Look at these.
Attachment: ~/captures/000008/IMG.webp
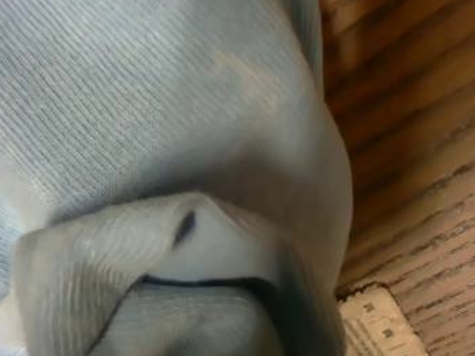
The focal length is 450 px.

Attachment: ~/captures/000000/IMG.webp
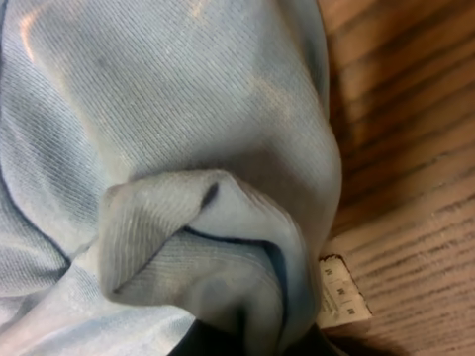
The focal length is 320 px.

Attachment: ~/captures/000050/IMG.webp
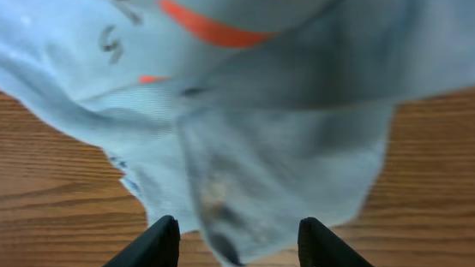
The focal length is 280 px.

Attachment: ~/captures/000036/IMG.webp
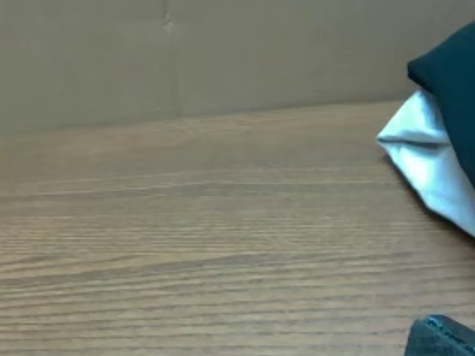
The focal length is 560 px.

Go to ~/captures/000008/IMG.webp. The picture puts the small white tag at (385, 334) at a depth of 100 mm.
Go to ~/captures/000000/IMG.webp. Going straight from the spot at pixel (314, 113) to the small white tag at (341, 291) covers 61 mm.
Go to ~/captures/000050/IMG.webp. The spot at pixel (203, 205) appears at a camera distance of 162 mm.
